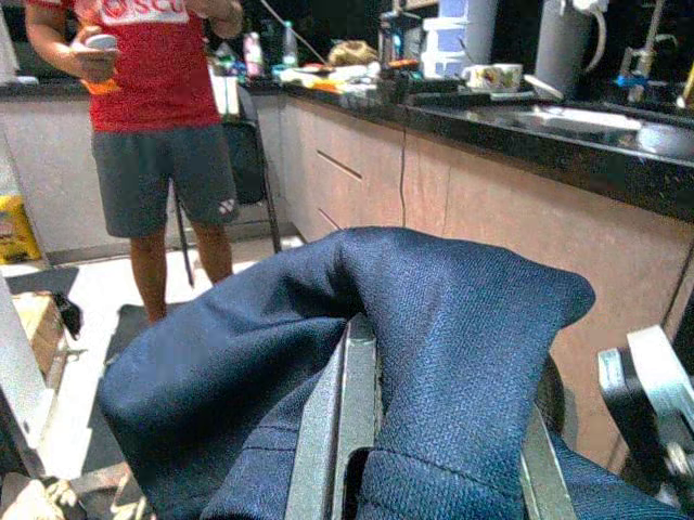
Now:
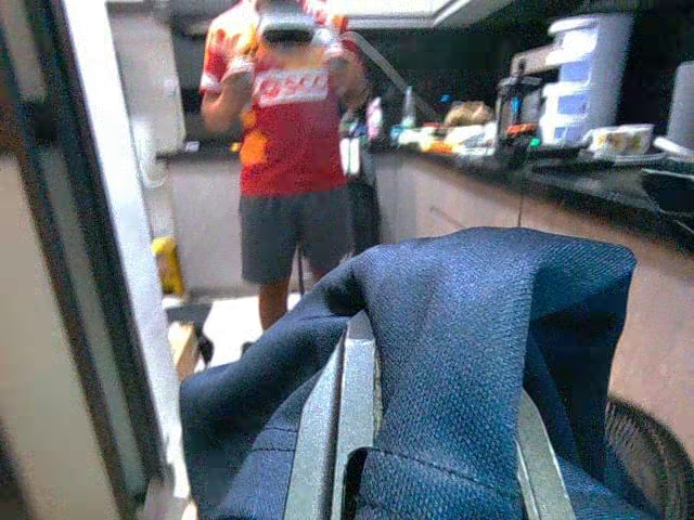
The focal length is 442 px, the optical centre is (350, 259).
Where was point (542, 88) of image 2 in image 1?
[422, 23]
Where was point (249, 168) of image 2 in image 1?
[99, 100]
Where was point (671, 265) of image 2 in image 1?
[543, 189]
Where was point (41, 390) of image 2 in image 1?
out of view
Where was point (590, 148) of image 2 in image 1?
[468, 84]
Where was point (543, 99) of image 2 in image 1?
[424, 34]
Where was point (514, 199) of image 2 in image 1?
[398, 135]
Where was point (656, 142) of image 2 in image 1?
[526, 80]
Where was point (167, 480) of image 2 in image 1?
[31, 466]
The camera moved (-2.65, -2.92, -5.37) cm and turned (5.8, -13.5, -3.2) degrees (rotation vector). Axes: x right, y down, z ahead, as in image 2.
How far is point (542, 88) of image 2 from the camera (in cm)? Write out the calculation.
Match in image 1: (422, 23)
Lens distortion: small
Without the rotation = (422, 23) rotated by (-5.8, 13.5, 3.2) degrees = (541, 71)
Parallax in y = 71 - 88 = -17 px
Pixels from centre = 71 - 259 = -188 px
Depth = (focal length * move down - pixels from centre * move ahead) / parallax = (442 * (-2.92) - (-188) * (-5.37)) / (-17) = (-1290.64 - 1009.56) / (-17) = -2300.2 / (-17) = 135.3 cm
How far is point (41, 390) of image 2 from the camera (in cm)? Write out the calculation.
Match in image 1: out of view, so can't triangulate
Depth ≈ 80.9 cm
